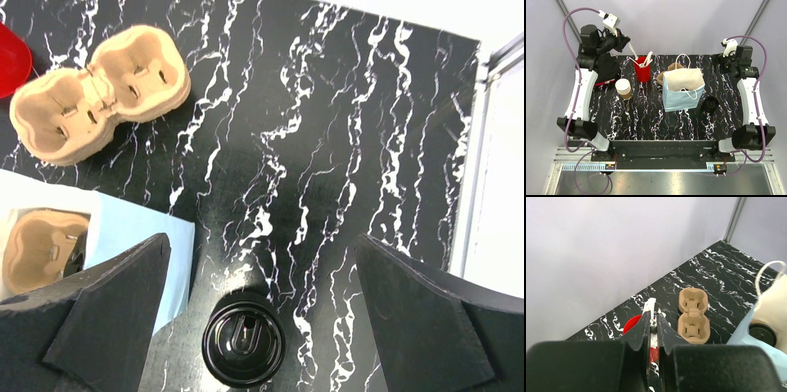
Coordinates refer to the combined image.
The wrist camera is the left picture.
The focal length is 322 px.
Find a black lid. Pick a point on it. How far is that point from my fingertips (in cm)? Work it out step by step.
Where the fingertips would meet: pixel (260, 241), depth ≈ 14.9 cm
Black lid: pixel (243, 343), depth ≈ 34.9 cm
Forward = object depth − fingertip depth = 34.9 − 14.9 = 20.0 cm
Right of the fingertips ≈ -2.2 cm
Down from the fingertips ≈ 13.8 cm
Total distance = √(forward² + right² + down²) = √(20.0² + (-2.2)² + 13.8²) = 24.4 cm
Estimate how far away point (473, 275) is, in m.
0.441
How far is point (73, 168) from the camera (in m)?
0.440
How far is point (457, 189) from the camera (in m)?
0.448
